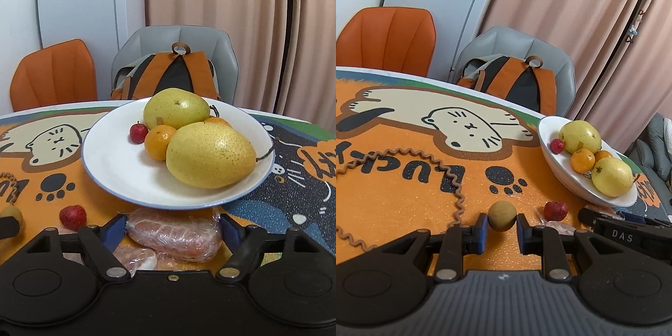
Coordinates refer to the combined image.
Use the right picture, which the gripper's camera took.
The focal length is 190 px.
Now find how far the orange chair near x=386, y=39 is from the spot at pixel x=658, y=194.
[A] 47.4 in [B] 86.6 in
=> B
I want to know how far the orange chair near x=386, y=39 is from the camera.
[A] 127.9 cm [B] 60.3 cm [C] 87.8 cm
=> B
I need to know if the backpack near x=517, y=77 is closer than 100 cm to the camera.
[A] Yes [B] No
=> A
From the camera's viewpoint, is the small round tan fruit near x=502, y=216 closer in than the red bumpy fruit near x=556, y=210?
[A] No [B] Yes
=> B
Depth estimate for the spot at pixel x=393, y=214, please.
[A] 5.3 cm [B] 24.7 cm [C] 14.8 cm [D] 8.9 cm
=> C
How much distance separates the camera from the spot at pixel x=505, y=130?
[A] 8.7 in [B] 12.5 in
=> B
